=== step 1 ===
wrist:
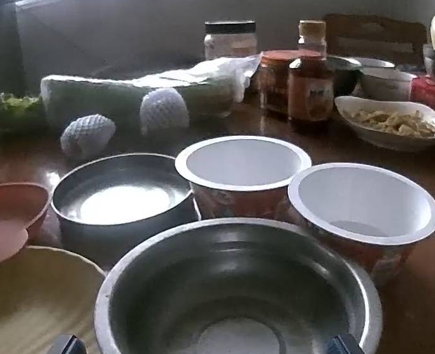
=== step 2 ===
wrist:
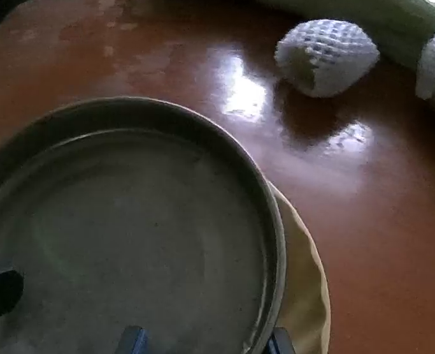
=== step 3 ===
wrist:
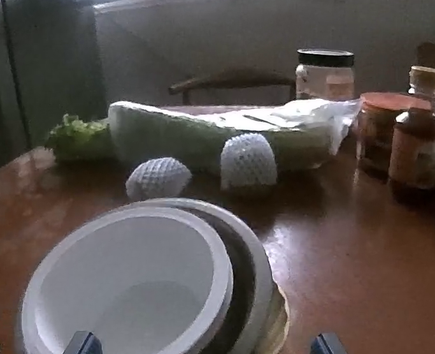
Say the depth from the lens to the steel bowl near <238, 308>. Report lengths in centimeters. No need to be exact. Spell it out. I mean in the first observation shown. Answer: twenty-three centimetres
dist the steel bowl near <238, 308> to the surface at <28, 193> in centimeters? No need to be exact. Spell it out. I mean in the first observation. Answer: twenty-four centimetres
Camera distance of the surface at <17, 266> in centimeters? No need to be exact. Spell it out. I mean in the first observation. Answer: twenty-five centimetres
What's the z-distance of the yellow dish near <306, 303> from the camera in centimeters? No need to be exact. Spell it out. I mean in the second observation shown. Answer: thirteen centimetres
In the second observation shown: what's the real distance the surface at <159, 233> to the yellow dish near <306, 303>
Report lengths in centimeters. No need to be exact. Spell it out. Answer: six centimetres
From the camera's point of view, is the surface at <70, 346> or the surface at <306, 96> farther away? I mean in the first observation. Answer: the surface at <306, 96>
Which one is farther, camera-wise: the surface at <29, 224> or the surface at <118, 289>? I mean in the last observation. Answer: the surface at <29, 224>
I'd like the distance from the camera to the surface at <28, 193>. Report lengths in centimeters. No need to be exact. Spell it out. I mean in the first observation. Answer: thirty-five centimetres
